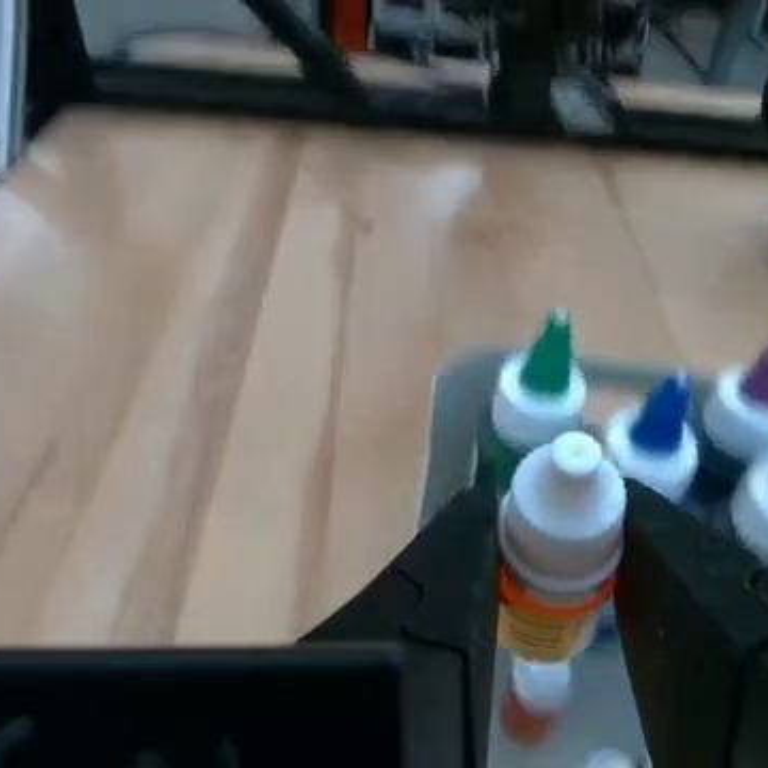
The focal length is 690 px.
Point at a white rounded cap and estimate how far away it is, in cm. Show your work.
Pixel: (540, 681)
Edges: (510, 683), (569, 688)
Span in pixels = sqrt((569 - 510)**2 + (688 - 683)**2) = 59 px
True span ~ 1.8 cm
Distance from the camera = focal length * true span / span in pixels = 690 * 1.8 / 59 = 21.1 cm
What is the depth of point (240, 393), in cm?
32.7
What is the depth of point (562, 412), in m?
0.200
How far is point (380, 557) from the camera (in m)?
0.270
